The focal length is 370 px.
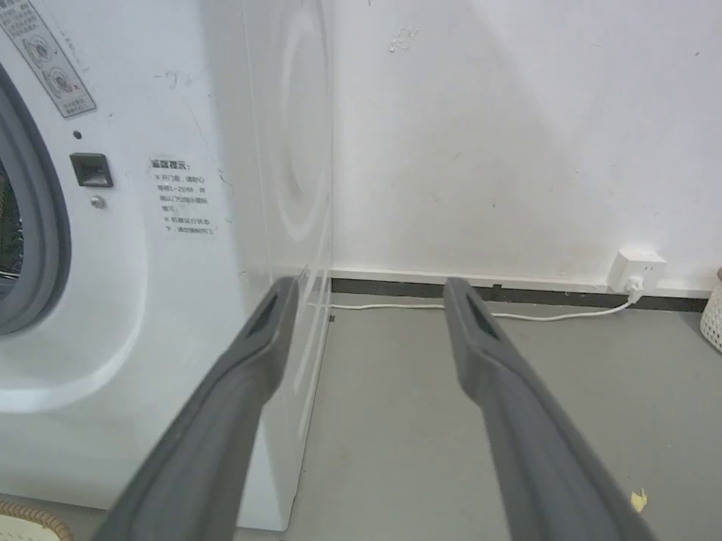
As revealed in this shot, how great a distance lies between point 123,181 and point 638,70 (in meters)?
0.81

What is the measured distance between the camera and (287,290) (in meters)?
0.10

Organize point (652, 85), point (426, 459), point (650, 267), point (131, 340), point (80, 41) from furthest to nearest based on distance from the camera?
point (650, 267), point (652, 85), point (426, 459), point (131, 340), point (80, 41)

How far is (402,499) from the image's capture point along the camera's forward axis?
20.70 inches

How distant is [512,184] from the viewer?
74.3cm

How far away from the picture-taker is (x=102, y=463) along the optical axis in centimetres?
39.6

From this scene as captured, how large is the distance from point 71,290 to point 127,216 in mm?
101

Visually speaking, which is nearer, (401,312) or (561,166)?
(561,166)

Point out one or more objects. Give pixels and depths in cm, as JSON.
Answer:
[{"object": "socket", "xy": [637, 271], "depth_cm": 81.1}]

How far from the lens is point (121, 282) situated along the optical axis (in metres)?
0.28

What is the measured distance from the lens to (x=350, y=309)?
86.3cm

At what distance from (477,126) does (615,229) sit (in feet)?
1.28

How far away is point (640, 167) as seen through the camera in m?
0.72

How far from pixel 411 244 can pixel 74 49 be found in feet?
2.31

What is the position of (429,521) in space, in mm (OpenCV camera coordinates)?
(93, 344, 501)

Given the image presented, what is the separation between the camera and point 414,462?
0.57 metres

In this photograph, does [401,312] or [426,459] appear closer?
[426,459]

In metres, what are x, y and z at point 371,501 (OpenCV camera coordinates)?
(0.014, 0.328, 0.521)
